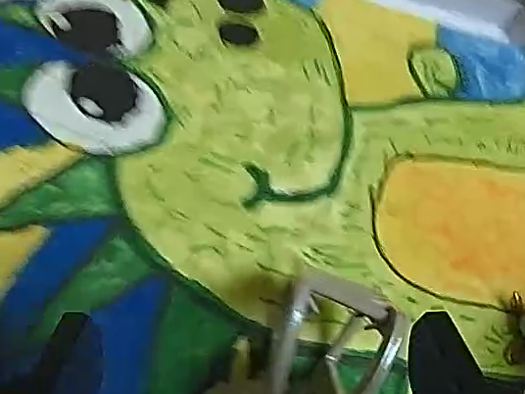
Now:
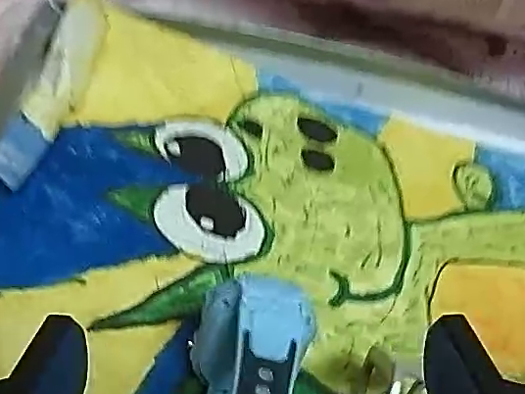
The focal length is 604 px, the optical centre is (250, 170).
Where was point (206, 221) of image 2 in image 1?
[89, 105]
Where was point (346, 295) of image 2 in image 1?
[265, 194]
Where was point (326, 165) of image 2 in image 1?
[248, 39]
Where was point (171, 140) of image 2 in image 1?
[57, 13]
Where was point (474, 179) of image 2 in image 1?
[434, 64]
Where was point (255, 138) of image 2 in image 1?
[159, 8]
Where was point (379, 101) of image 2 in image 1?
out of view
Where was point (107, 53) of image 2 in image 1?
out of view
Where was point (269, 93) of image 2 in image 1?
out of view
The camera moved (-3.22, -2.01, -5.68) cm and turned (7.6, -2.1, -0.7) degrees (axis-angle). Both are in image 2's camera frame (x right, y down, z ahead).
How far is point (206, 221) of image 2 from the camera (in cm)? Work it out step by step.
Same point in image 1: (89, 105)
Lens distortion: small
Corrected for the turn = (89, 105) rotated by (-7.6, 2.1, 0.7) degrees = (114, 184)
Disparity in x = 114 - 206 = -92 px
Pixels from centre = 114 - 250 = -136 px
Depth = (focal length × move right - pixels from centre × move ahead) / disparity = (604 × (-3.22) - (-136) × (-5.68)) / (-92) = (-1944.88 - 772.48) / (-92) = -2717.36 / (-92) = 29.5 cm
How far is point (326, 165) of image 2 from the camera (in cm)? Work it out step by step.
Same point in image 1: (248, 39)
Lens distortion: small
Corrected for the turn = (248, 39) rotated by (-7.6, 2.1, 0.7) degrees = (271, 121)
Disparity in x = 271 - 326 = -55 px
Pixels from centre = 271 - 250 = 21 px
Depth = (focal length × move right - pixels from centre × move ahead) / disparity = (604 × (-3.22) - 21 × (-5.68)) / (-55) = (-1944.88 - (-119.28)) / (-55) = -1825.6 / (-55) = 33.2 cm
